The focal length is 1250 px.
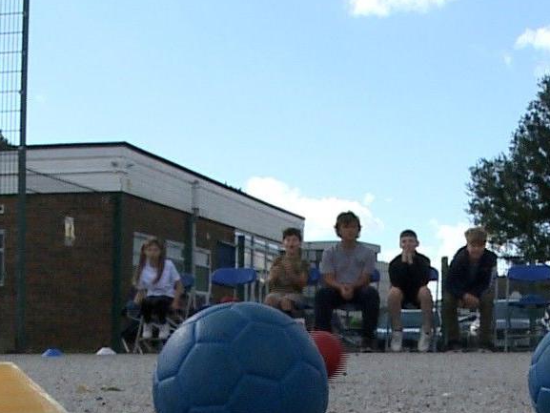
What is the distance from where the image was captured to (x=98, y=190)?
2622 centimetres

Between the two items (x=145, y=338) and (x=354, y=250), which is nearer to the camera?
(x=354, y=250)

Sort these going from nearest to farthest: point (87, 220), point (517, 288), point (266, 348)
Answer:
1. point (266, 348)
2. point (517, 288)
3. point (87, 220)

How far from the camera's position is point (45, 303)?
24355 mm

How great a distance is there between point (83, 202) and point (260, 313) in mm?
22211

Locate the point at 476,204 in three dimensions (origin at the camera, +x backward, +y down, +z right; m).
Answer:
(-45.39, -0.08, 7.36)

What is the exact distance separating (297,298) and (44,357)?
9.59 ft

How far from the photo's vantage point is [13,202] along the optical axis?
16.2 metres

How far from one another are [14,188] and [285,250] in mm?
3524

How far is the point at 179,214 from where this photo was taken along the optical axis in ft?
97.0

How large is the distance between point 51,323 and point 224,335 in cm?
2091

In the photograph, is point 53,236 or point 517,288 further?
point 53,236

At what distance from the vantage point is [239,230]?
33.0 meters

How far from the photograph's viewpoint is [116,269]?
2022 cm

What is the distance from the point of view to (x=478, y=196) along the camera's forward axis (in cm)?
4539

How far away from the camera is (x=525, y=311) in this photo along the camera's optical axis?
22116mm

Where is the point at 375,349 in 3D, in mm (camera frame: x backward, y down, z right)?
(-14720, 1692, 1180)

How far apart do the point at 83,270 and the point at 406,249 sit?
38.4ft

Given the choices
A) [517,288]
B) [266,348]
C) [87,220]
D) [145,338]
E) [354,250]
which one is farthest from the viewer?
[87,220]

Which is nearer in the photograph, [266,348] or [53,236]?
[266,348]

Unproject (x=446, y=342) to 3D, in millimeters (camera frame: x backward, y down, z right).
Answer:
(-16095, 1775, 2224)

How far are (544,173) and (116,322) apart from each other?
94.0 feet

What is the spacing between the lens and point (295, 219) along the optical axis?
123 ft
